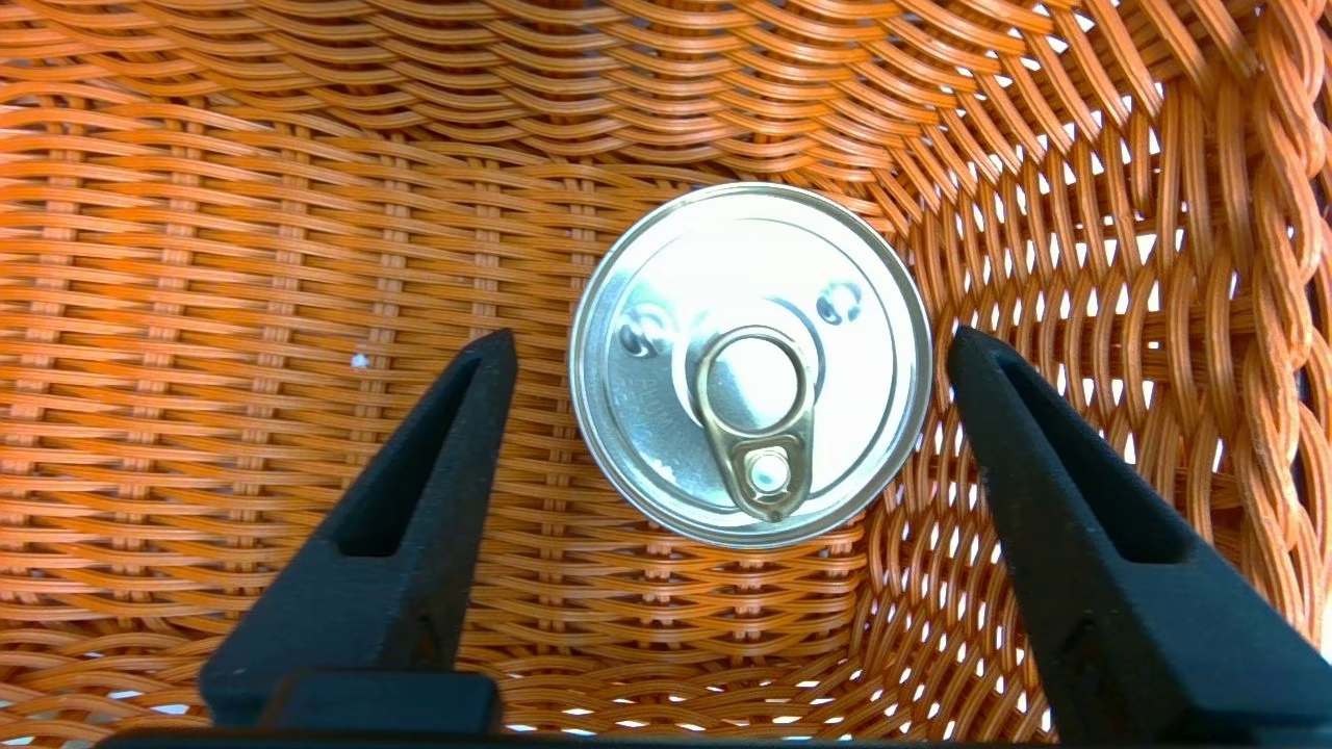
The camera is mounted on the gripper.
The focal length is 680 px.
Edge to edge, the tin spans 6.5cm.
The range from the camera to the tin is 12.2cm.
